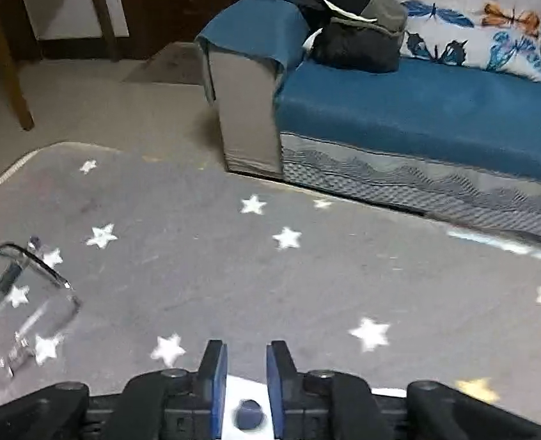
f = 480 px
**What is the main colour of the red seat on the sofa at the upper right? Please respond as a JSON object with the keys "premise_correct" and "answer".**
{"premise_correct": false, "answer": "The sofa seat is blue, not red."}

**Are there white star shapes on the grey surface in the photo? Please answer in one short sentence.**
Yes, several white stars are visible on the grey surface.

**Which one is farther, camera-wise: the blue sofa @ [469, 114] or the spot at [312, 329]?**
blue sofa @ [469, 114]

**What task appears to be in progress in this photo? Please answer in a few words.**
Unclear from this view.

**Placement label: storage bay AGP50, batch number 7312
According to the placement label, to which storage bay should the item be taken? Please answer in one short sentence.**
The item should be taken to storage bay AGP50.

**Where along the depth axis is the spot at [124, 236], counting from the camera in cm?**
39.8

